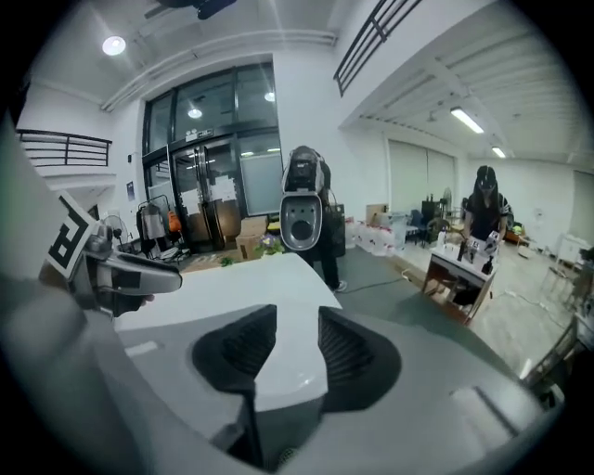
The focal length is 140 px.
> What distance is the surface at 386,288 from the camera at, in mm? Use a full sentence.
The estimated depth of the surface at 386,288 from the camera is 1343 mm.
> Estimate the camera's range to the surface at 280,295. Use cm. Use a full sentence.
From the viewpoint of this photo, the surface at 280,295 is 40.4 cm away.
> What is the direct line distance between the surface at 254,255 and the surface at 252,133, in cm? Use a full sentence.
The direct distance between the surface at 254,255 and the surface at 252,133 works out to 249.2 cm.
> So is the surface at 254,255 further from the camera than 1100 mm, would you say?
Yes
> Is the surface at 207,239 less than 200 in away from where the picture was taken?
Yes
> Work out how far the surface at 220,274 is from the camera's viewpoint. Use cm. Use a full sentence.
From where the picture was taken, the surface at 220,274 is about 53.7 cm away.
